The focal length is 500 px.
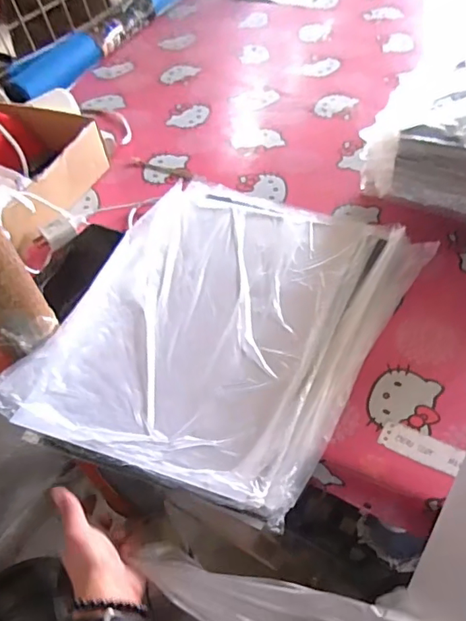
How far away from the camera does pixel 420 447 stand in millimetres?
454

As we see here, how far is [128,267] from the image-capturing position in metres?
0.618

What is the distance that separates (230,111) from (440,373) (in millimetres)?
622

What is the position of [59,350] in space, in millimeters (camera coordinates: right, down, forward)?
(-178, 50, 543)

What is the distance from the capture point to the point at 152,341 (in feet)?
1.801

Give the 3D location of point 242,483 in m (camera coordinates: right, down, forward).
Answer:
(0.009, 0.151, 0.405)

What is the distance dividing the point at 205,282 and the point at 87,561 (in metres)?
0.331

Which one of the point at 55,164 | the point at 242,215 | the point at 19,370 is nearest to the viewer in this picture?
the point at 19,370

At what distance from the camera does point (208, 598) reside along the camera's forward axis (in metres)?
0.387

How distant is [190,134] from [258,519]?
26.73 inches

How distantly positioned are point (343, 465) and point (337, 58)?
835mm

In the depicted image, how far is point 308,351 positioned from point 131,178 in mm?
468

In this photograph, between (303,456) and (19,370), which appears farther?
(19,370)

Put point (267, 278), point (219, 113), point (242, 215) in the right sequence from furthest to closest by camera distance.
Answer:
point (219, 113)
point (242, 215)
point (267, 278)

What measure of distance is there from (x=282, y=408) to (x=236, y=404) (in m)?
0.046

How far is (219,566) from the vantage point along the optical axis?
1117 mm

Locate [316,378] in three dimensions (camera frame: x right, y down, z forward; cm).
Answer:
(8.4, 7.1, 47.9)

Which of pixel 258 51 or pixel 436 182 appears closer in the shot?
pixel 436 182

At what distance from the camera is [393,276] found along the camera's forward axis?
1.885 ft

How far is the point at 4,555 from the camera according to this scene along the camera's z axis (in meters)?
1.243

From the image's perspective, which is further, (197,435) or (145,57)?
(145,57)

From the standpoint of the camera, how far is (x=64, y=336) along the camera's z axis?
1.814 feet

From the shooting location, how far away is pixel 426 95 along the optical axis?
0.634 metres
